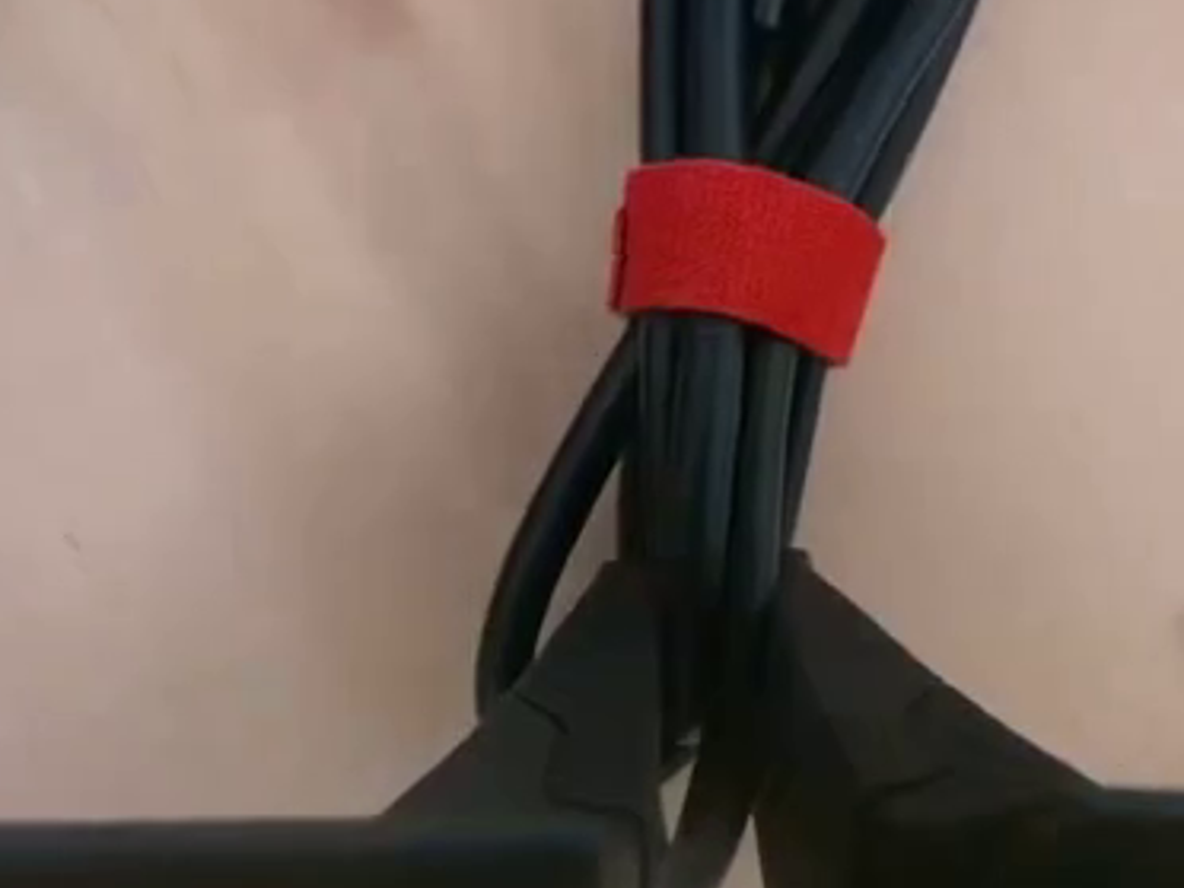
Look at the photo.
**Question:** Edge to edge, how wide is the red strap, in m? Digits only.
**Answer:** 0.013

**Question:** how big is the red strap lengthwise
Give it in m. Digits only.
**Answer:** 0.023

